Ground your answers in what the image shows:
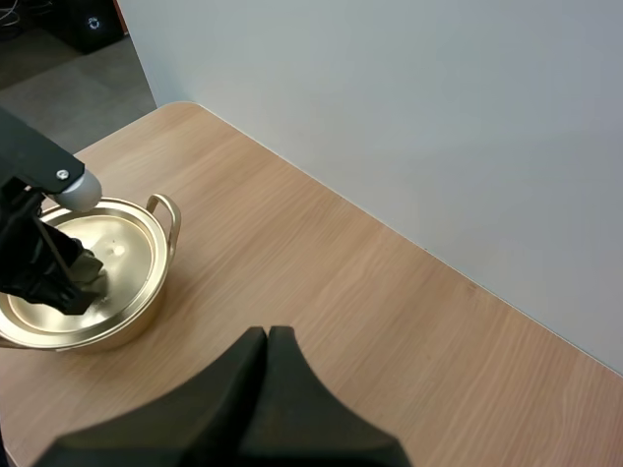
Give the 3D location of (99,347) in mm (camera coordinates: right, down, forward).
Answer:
(-216, 117, 385)

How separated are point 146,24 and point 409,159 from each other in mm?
470

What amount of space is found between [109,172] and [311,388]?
55.8 cm

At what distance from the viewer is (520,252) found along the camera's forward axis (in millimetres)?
396

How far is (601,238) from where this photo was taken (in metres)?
0.33

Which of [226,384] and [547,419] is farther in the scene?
[547,419]

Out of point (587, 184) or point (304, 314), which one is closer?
point (587, 184)

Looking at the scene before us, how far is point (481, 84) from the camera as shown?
31.3cm

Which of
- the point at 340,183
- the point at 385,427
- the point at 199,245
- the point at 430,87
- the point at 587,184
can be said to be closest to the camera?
the point at 587,184

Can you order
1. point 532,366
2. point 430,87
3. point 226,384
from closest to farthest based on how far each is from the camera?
1. point 226,384
2. point 430,87
3. point 532,366

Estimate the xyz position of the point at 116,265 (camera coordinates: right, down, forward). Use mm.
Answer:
(-195, 33, 380)

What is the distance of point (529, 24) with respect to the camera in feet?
0.87

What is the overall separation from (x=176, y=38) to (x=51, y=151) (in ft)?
1.29

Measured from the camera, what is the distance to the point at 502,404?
0.39 meters

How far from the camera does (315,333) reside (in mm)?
422

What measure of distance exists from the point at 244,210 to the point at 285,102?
151mm

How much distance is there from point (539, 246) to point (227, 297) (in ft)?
1.10

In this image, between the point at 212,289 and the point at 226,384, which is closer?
the point at 226,384

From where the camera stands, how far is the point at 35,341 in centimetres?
32.1

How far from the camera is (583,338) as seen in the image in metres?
0.41

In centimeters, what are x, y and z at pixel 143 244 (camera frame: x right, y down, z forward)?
(-17.5, 1.1, 39.6)

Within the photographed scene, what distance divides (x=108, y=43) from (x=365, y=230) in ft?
6.98

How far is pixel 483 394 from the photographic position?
0.39 metres
